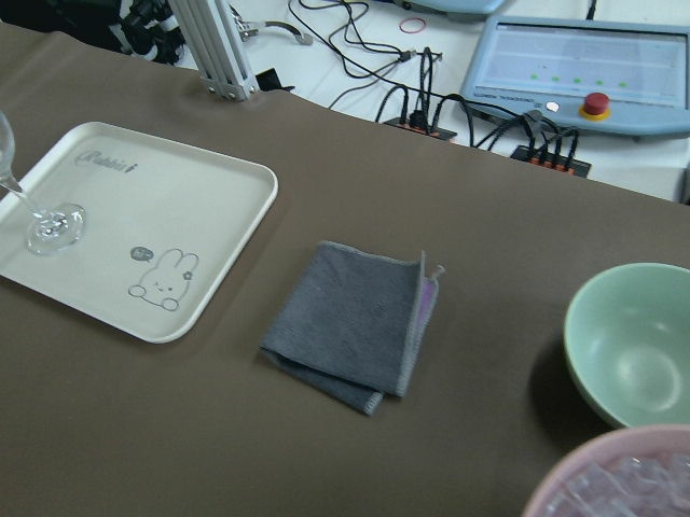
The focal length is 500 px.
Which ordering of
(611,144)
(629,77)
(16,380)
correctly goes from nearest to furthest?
(16,380) → (611,144) → (629,77)

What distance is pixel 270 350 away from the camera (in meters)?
0.43

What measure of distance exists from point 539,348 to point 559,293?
0.06 m

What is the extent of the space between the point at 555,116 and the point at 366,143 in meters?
0.34

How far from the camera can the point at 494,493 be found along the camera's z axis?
1.185 feet

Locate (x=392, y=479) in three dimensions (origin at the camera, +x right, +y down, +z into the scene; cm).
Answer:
(3.5, 16.8, 37.4)

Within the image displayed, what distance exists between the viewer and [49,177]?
1.911ft

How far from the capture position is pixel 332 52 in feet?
2.78

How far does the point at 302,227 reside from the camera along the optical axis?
500 millimetres

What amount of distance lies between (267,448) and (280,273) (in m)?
0.16

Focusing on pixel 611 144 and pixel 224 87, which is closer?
pixel 224 87

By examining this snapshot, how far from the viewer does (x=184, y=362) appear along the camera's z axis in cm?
44.3

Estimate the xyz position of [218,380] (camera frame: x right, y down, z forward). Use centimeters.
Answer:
(-11.0, 10.7, 43.0)

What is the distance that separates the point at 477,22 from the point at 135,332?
74.9 centimetres

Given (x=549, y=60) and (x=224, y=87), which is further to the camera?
(x=549, y=60)

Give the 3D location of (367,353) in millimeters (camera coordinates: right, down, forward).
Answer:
(17, 81, 418)

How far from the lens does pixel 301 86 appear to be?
811mm

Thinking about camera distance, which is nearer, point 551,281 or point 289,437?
point 289,437

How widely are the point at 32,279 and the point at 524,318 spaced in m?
0.48

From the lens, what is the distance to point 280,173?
54.1 centimetres

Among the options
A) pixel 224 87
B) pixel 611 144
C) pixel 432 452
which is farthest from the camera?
pixel 611 144

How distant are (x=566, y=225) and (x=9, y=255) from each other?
0.57m

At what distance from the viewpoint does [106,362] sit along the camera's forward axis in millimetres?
453
